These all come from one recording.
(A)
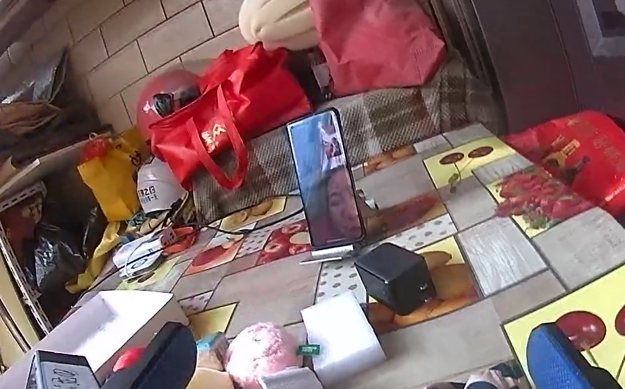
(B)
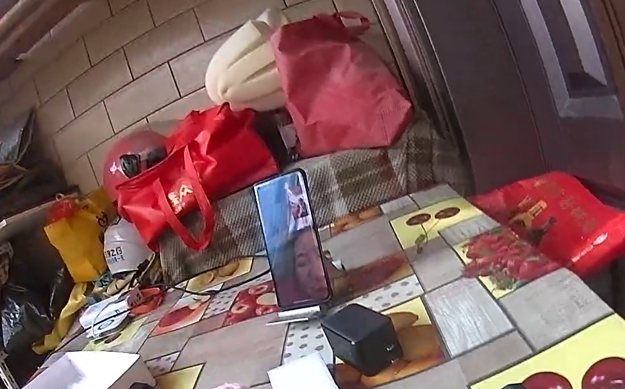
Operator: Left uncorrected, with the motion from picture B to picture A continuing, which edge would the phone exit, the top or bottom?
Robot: top
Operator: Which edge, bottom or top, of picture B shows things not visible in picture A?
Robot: top
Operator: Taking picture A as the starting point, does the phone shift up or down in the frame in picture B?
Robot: down
